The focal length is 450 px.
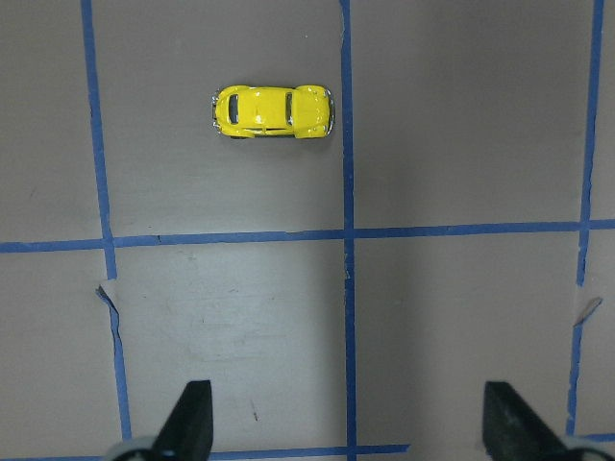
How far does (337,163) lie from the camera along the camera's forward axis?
440 millimetres

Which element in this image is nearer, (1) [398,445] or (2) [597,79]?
(2) [597,79]

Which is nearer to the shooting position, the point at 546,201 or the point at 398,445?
the point at 546,201

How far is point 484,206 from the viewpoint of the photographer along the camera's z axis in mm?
449

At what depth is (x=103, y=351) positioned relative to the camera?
46.3 cm

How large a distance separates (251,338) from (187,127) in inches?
8.76

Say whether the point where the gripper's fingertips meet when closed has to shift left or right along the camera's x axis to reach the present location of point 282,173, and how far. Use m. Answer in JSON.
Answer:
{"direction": "left", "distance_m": 0.039}

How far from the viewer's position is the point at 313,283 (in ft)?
1.500

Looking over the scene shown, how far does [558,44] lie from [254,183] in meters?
0.323

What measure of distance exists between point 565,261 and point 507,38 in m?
0.230

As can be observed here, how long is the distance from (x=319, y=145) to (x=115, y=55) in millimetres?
209

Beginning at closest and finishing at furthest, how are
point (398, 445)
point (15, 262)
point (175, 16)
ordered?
point (175, 16)
point (15, 262)
point (398, 445)

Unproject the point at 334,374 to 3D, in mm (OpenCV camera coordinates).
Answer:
(26, 150, 472)

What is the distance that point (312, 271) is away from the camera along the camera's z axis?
455 millimetres

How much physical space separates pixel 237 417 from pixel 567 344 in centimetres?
36.0

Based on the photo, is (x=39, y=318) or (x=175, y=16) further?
(x=39, y=318)

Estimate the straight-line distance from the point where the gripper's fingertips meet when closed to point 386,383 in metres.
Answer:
0.339

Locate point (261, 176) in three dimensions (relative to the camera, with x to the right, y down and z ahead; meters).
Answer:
(-0.048, -0.055, 0.440)

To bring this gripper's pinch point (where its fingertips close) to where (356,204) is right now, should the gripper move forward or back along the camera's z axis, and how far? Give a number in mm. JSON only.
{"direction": "forward", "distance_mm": 286}

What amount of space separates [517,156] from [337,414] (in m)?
0.326

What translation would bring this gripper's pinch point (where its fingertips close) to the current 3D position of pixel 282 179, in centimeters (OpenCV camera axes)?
(-3.9, -11.0, 28.1)

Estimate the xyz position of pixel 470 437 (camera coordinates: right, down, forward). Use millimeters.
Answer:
(175, 225, 487)

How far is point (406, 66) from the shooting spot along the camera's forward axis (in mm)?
427

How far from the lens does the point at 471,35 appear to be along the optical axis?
42.3 centimetres

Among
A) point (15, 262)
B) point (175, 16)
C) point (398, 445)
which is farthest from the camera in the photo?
point (398, 445)

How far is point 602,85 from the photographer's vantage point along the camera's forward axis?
43.2cm

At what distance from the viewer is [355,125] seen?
0.435m
